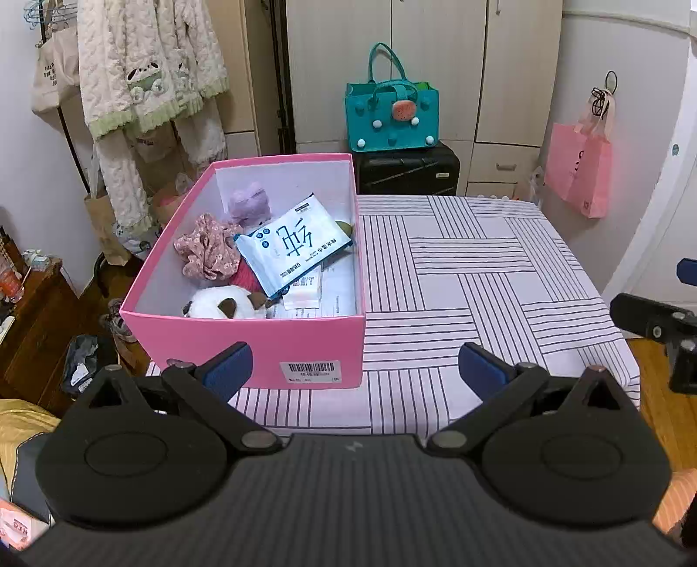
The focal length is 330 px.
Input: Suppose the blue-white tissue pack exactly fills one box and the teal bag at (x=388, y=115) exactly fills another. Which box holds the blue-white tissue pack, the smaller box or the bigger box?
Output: The smaller box.
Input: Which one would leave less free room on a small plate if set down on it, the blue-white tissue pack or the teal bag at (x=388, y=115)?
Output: The teal bag.
